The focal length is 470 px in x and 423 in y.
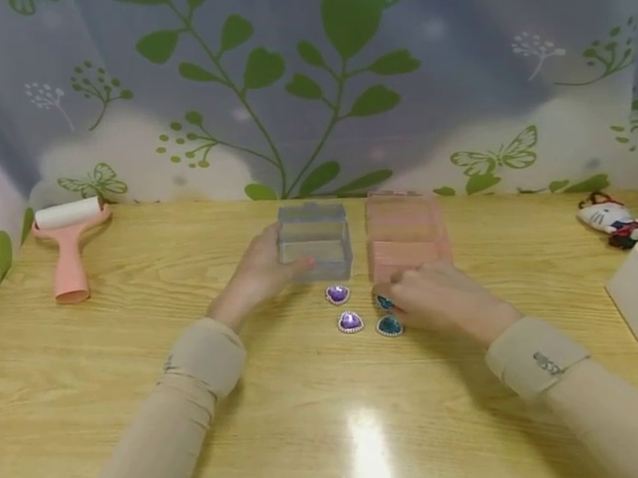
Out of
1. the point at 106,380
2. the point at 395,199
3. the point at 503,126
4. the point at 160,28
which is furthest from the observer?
the point at 395,199

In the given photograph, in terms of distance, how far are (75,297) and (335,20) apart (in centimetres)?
52.6

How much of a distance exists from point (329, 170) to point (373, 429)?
0.382 meters

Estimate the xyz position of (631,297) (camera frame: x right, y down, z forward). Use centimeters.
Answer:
(35.6, 7.2, 59.9)

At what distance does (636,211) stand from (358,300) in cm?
42.5

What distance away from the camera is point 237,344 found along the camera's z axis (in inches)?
19.27

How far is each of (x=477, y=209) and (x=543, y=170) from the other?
4.23 inches

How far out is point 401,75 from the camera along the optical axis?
0.555 m

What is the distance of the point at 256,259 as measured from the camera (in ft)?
1.815

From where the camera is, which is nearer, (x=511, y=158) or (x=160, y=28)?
(x=160, y=28)

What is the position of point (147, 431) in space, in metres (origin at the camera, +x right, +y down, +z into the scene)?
(-0.151, 0.188, 0.419)

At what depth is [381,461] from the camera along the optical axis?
51.7 cm

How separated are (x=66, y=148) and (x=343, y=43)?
442mm

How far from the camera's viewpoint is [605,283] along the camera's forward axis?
65.0 centimetres

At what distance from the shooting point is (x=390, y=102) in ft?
1.935

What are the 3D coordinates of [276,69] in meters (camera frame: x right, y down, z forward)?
(-0.050, -0.222, 0.538)

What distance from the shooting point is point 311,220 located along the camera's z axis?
730mm

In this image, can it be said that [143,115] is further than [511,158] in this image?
No

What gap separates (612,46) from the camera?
504 millimetres

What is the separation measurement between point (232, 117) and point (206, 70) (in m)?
0.083

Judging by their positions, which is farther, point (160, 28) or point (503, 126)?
point (503, 126)

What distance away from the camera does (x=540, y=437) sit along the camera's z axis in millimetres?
537

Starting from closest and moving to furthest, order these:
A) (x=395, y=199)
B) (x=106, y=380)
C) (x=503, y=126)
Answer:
(x=106, y=380) < (x=503, y=126) < (x=395, y=199)
